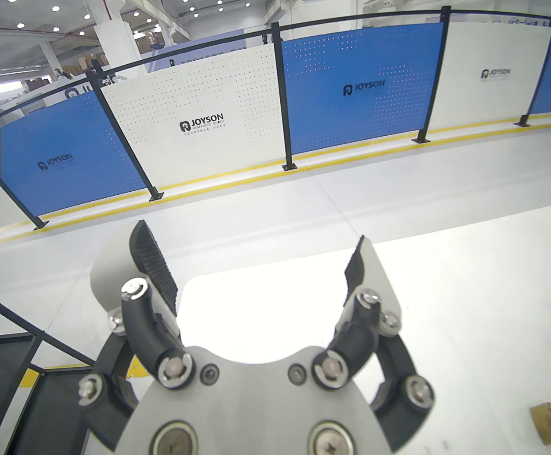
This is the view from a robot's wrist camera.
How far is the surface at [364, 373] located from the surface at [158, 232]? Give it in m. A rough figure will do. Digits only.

1.8

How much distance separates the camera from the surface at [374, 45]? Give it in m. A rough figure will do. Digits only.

1.6

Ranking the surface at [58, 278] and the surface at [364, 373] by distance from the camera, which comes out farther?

surface at [58, 278]

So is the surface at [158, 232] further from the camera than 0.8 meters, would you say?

Yes

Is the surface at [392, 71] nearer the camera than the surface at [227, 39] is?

No

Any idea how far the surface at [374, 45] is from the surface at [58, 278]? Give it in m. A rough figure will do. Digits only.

3.2

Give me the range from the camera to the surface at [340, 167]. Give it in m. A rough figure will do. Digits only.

1.9

